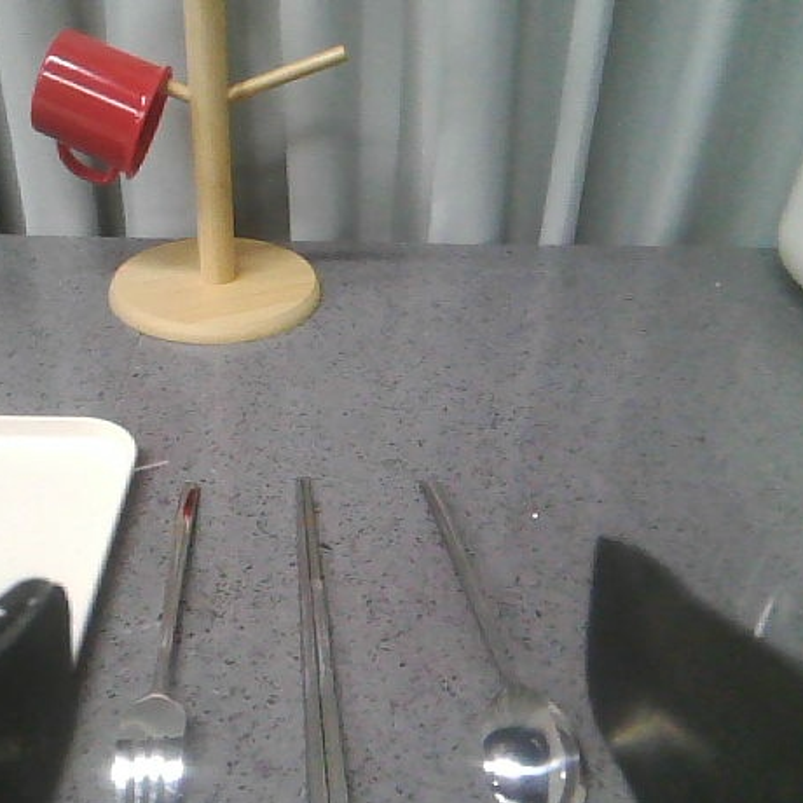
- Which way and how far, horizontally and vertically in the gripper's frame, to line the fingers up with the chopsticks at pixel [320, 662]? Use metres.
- Left by 0.004 m, down by 0.153 m.
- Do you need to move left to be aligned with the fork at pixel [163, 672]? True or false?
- True.
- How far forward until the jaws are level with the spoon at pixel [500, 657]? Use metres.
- 0.197 m.
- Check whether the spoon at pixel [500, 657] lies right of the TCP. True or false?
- True.
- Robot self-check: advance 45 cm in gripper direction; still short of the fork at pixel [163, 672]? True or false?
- False.
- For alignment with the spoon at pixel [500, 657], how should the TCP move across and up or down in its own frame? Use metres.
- Right by 0.070 m, down by 0.153 m.
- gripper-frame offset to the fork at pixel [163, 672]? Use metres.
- Left by 0.067 m, down by 0.153 m, forward by 0.186 m.
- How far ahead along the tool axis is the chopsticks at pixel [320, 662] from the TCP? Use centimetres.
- 19.3 cm.
